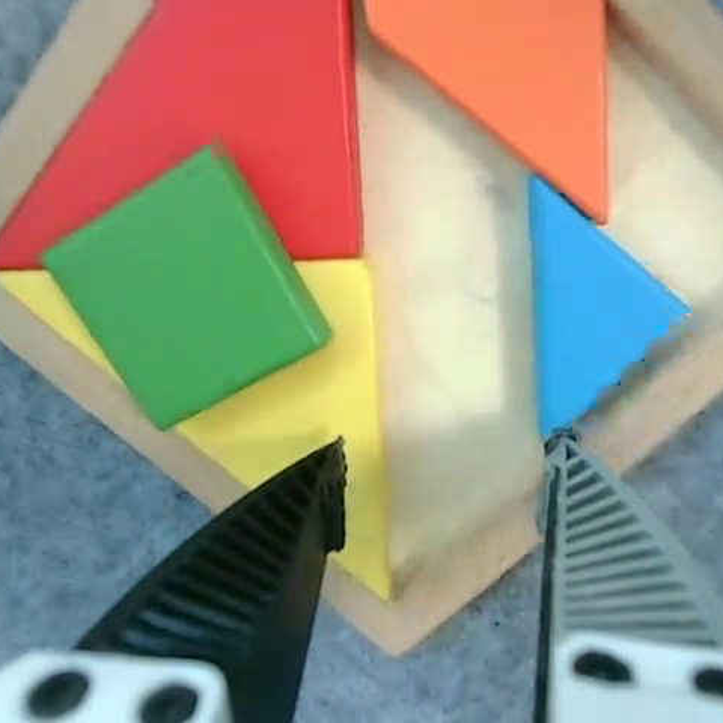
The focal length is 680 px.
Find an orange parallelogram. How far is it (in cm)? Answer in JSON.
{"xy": [515, 77], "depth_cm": 10.2}
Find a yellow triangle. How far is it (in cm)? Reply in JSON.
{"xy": [327, 408], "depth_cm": 12.1}
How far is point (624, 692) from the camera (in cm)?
6.9
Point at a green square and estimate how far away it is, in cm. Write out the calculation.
Pixel: (186, 288)
Edges: (129, 199), (247, 384)
Size in the image = √((247 - 129)² + (384 - 199)²) = 219 px
Physical size ≈ 3.4 cm
Depth = focal length × physical size / size in the image = 680 × 3.4 / 219 = 10.6 cm
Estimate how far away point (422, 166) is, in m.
0.115
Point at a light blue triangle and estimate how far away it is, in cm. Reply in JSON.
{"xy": [583, 302], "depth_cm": 11.1}
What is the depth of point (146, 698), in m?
0.070
